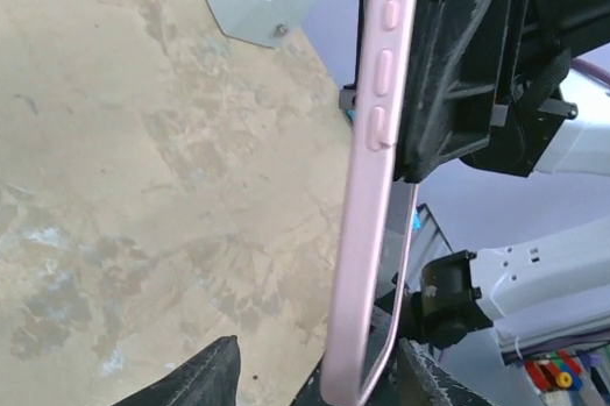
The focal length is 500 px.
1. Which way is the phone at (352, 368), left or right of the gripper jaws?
Right
